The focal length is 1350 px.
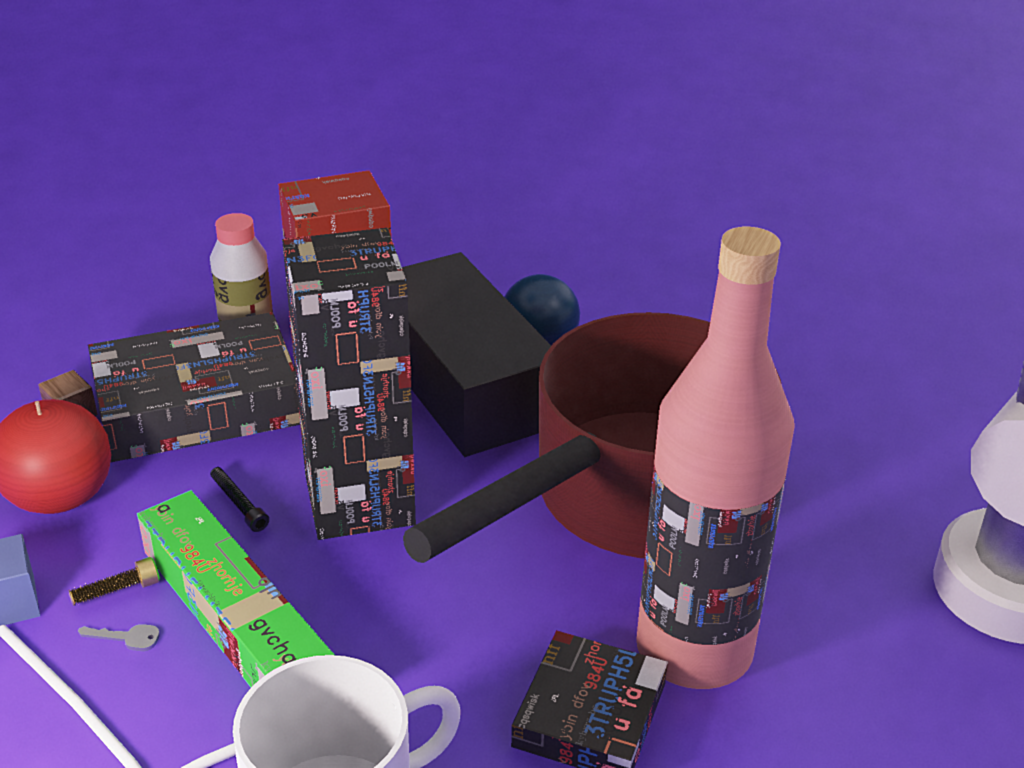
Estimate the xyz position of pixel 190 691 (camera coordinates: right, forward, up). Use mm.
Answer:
(-199, 839, -191)

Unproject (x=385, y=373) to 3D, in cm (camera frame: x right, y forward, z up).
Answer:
(-8.2, 87.8, 0.7)

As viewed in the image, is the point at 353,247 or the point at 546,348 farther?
the point at 546,348

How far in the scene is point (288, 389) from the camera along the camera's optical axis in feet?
3.379

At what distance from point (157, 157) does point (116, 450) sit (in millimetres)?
499

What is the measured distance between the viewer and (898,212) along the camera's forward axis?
4.400ft

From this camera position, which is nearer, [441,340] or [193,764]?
[193,764]

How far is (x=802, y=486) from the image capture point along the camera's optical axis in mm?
1004

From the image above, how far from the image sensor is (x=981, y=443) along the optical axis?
82.7 centimetres

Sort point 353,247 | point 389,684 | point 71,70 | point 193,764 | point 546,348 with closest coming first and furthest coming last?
1. point 389,684
2. point 193,764
3. point 353,247
4. point 546,348
5. point 71,70

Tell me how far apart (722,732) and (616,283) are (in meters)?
0.508

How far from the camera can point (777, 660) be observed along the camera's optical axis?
867 mm

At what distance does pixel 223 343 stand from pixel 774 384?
1.637 ft

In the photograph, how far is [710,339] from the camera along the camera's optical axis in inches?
28.75

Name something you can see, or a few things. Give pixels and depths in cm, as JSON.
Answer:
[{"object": "bottle", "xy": [239, 269], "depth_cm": 109.9}, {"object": "ball", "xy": [546, 305], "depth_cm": 109.1}]

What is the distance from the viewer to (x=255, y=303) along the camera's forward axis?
1122 mm

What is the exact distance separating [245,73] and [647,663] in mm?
1004

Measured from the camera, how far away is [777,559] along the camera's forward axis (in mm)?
941
